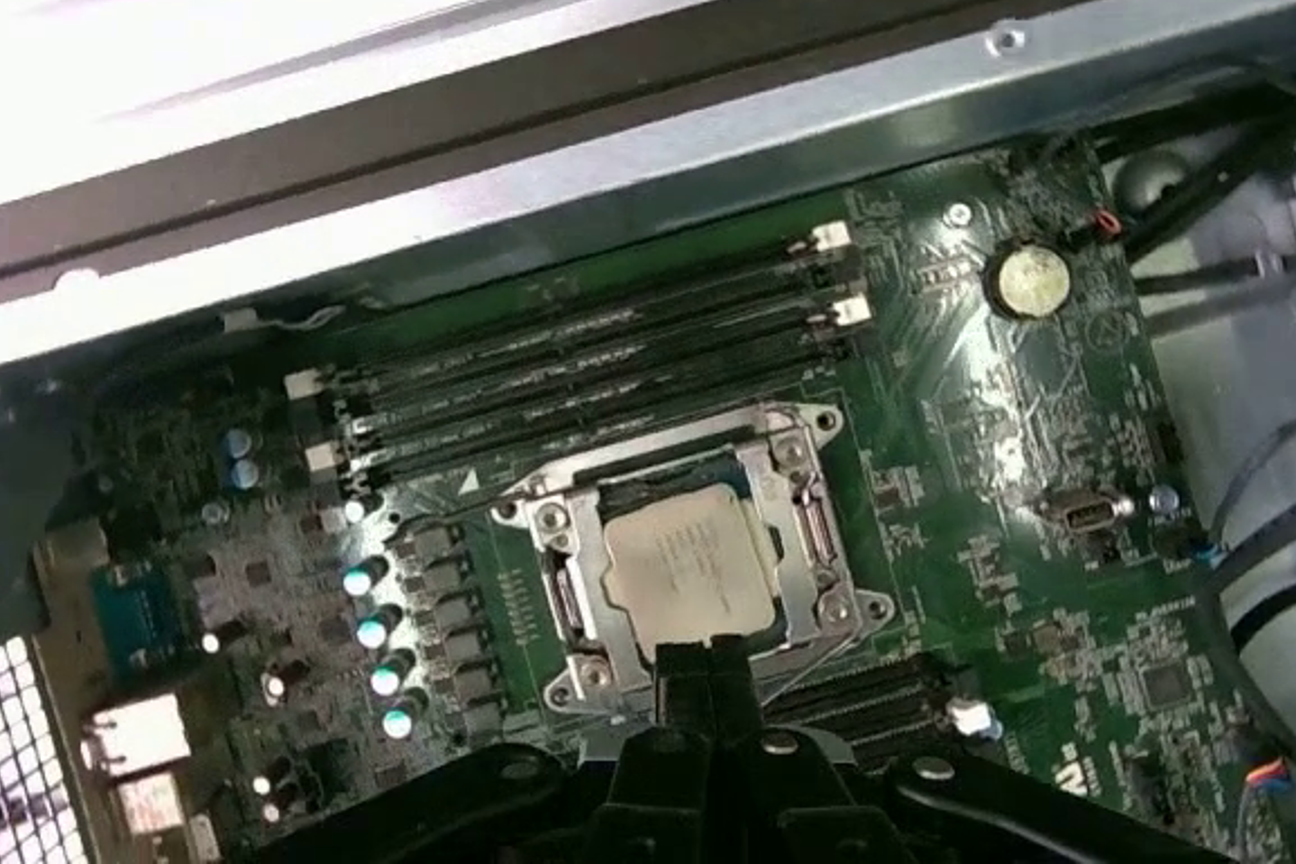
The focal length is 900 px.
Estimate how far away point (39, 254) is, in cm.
10.5
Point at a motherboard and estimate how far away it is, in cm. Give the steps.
Location: (847, 427)
Edge pixels: (101, 508), (1186, 498)
Size in the image = √((1186 − 101)² + (508 − 498)²) = 1085 px
Actual size ≈ 30.3 cm
Depth = focal length × actual size / size in the image = 900 × 30.3 / 1085 = 25.1 cm
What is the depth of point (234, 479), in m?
0.247
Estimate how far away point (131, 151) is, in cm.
28.2
